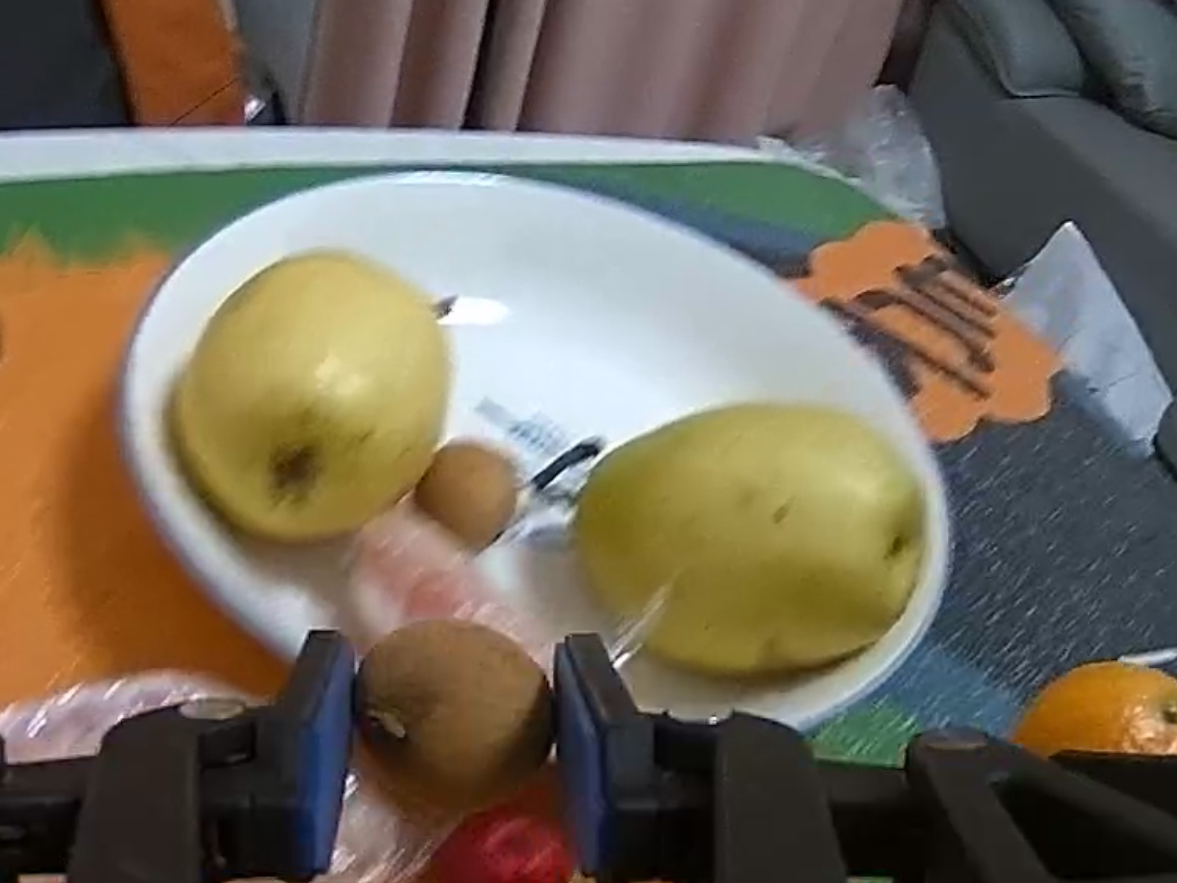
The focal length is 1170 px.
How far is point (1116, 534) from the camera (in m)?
0.352
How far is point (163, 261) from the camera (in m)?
0.366
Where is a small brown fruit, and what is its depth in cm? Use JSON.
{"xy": [450, 694], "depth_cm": 13.8}
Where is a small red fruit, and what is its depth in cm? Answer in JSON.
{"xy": [502, 863], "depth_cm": 20.7}
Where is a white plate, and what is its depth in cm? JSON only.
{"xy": [597, 319], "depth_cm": 35.5}
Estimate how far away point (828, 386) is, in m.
0.327
